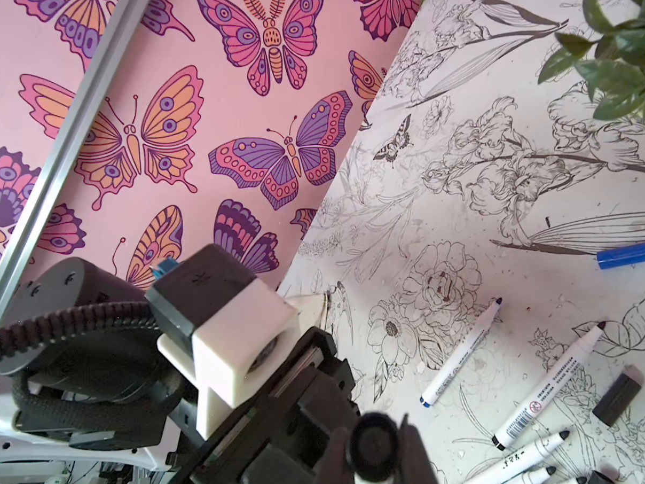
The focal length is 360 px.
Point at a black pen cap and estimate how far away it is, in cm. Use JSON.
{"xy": [372, 448], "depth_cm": 8.2}
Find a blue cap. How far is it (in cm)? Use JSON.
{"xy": [632, 255], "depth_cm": 27.0}
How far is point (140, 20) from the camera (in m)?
0.535
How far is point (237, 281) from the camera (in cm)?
13.2
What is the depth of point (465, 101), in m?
0.486
